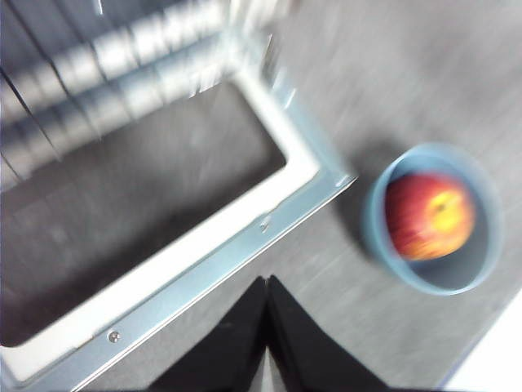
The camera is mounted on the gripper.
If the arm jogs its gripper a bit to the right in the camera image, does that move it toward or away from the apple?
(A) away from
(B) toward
B
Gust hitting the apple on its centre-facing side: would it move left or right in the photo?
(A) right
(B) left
A
